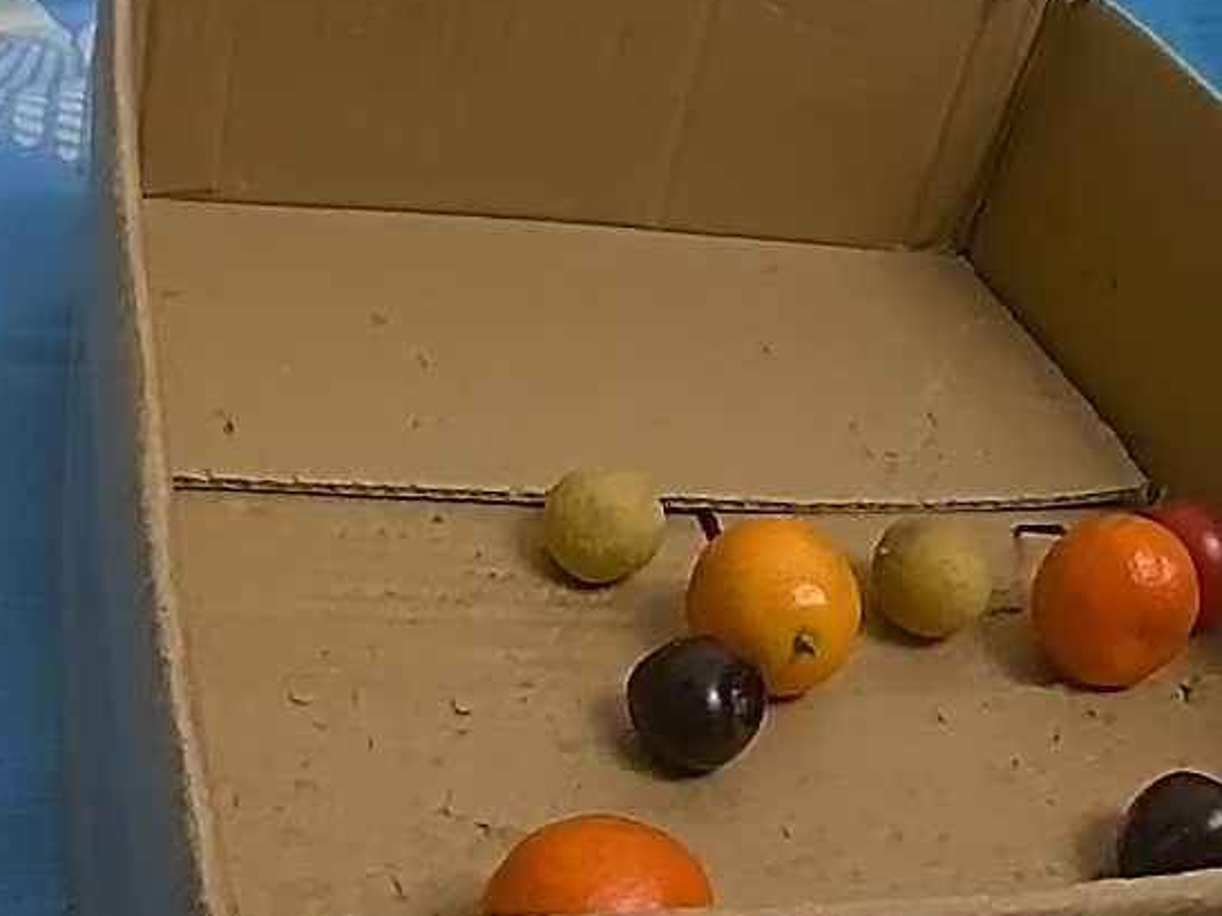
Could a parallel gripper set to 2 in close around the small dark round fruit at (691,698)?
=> Yep.
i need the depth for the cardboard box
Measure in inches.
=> The depth is 18.7 in.
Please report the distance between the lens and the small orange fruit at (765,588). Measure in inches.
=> 13.0 in, roughly.
